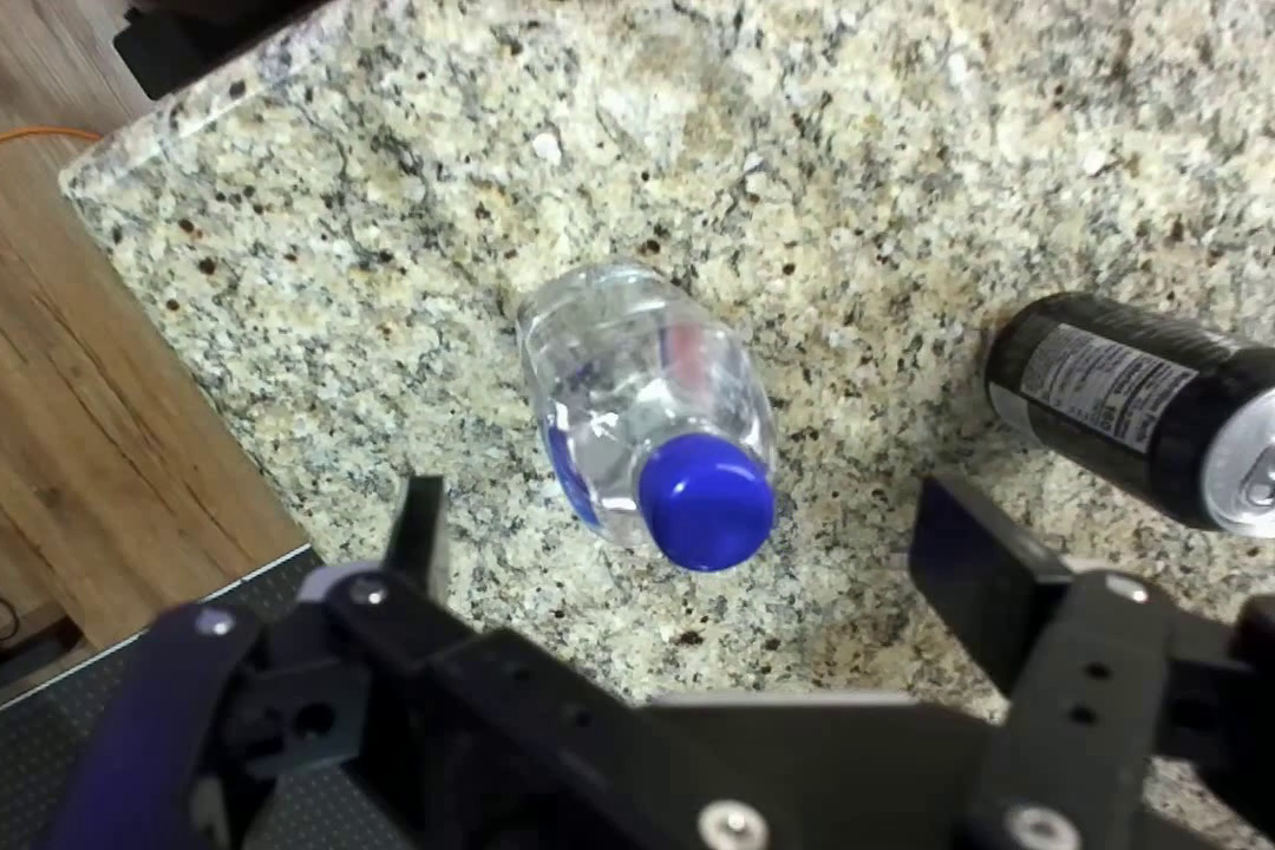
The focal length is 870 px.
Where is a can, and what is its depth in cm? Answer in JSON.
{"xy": [1111, 403], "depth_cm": 31.0}
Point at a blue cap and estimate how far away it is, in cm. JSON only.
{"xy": [705, 501], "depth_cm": 20.0}
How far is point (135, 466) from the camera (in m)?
1.28
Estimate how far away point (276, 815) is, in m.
1.49
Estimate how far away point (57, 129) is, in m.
1.11
